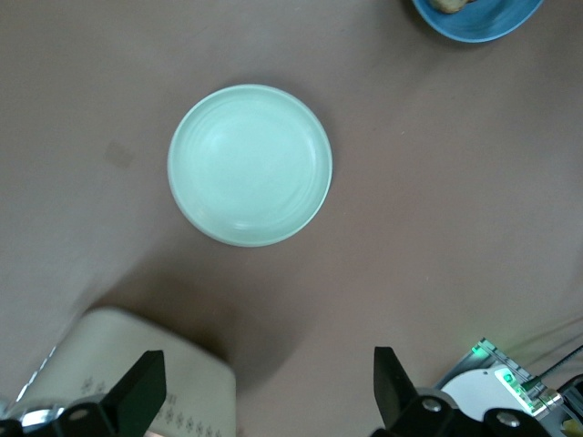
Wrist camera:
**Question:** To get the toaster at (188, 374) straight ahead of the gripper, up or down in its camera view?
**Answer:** Down in the wrist-cam view.

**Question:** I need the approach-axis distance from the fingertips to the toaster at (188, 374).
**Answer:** It's 28 centimeters.

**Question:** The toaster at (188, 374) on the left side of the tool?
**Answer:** yes

